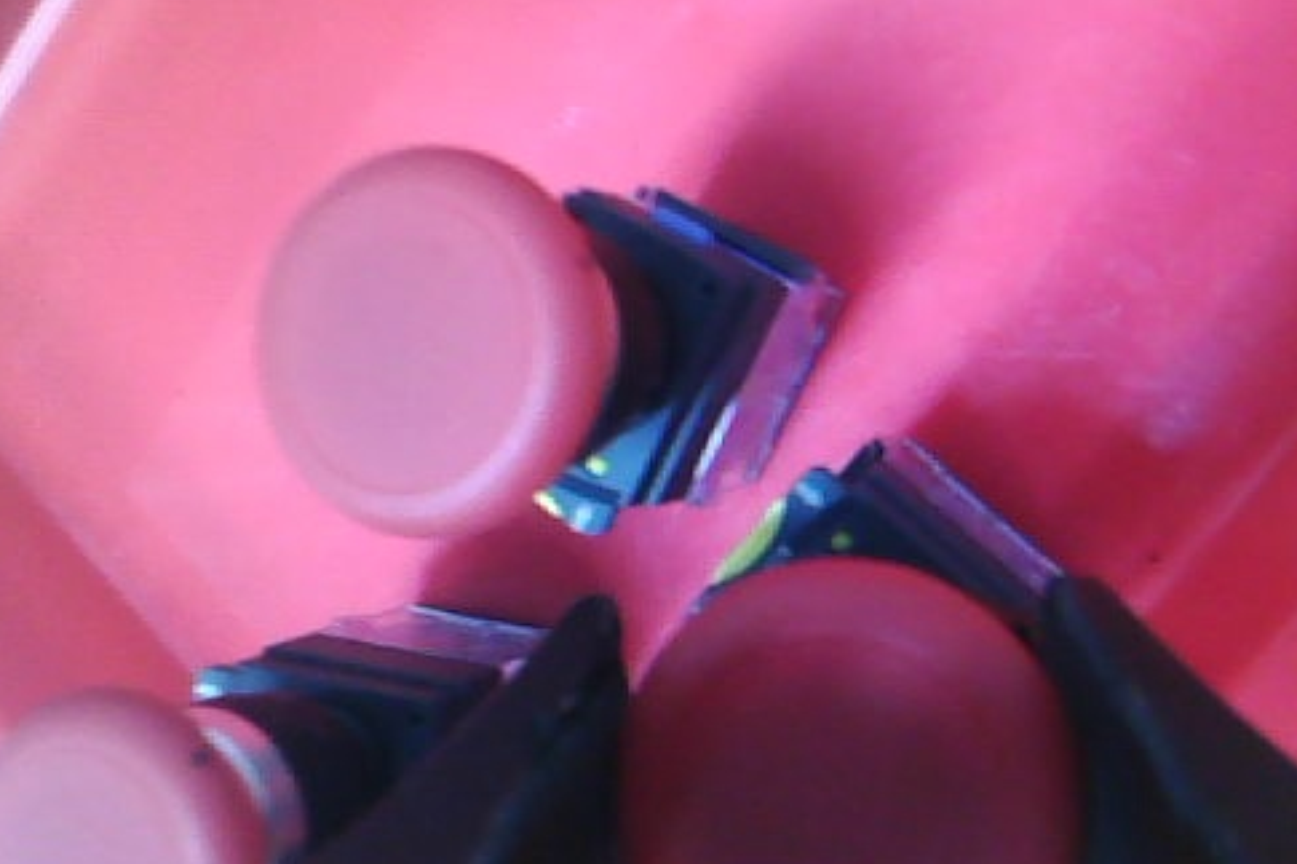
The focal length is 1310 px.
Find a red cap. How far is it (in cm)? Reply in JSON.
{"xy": [851, 793], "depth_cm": 9.4}
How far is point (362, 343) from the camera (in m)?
0.131
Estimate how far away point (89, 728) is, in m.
0.140
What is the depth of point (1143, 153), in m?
0.181
